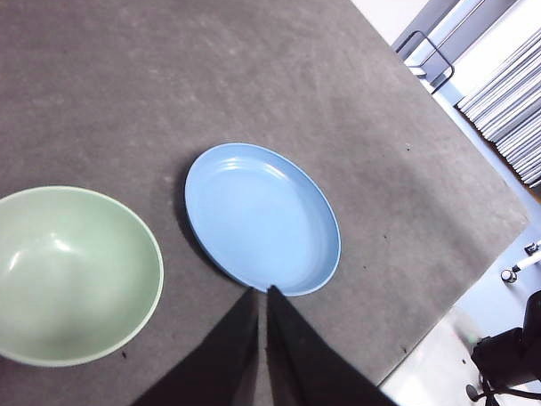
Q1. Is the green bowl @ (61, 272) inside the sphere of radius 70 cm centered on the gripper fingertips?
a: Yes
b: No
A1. a

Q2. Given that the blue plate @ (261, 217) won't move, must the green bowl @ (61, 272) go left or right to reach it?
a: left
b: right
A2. b

